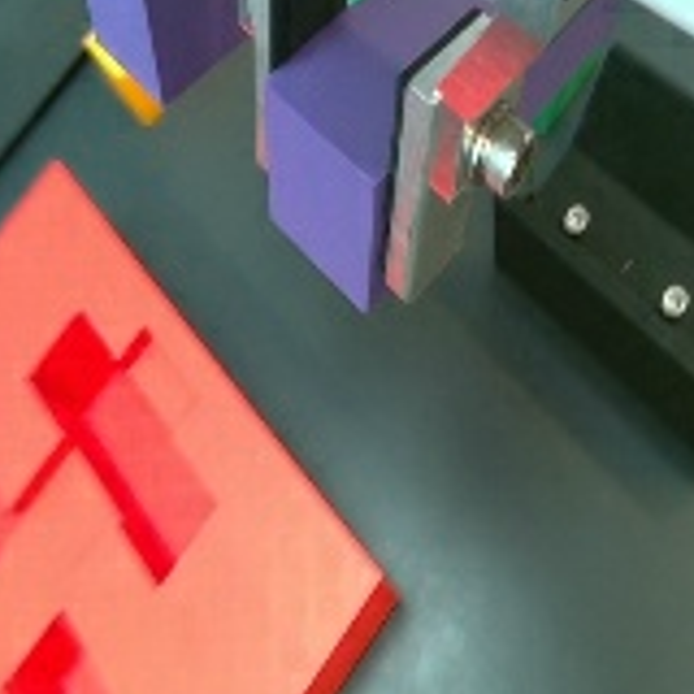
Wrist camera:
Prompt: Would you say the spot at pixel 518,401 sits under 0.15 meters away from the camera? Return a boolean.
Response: False

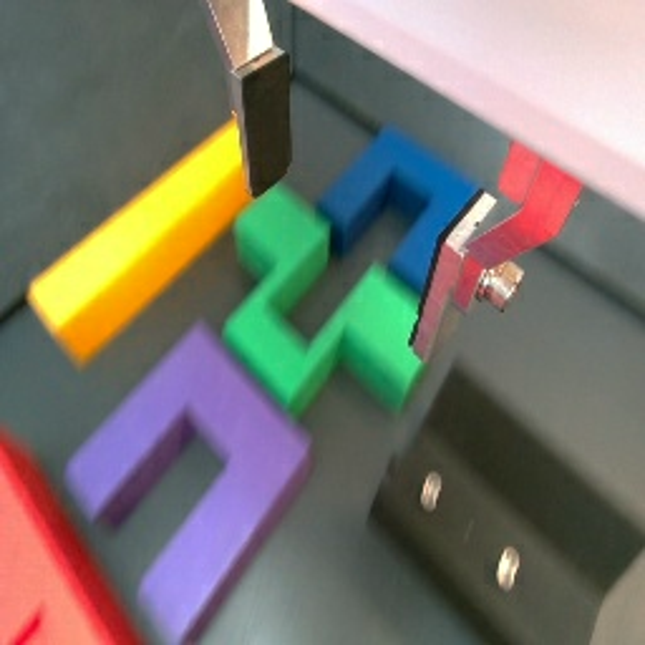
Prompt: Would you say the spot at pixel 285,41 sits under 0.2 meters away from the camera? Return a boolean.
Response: False

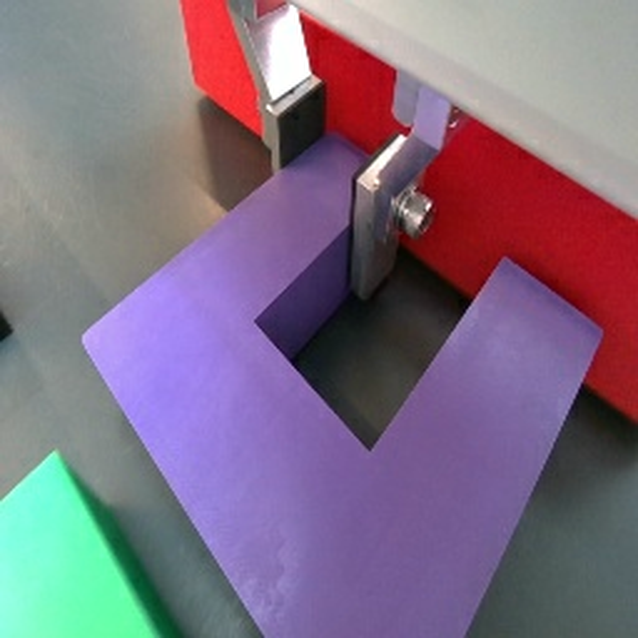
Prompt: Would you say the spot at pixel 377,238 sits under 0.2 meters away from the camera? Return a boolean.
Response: True

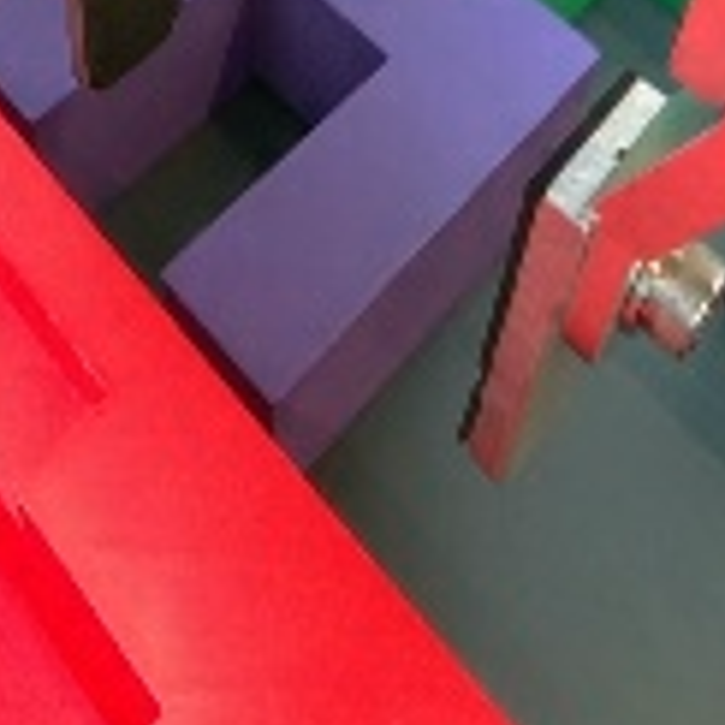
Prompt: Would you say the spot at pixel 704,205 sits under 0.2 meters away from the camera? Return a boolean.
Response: True

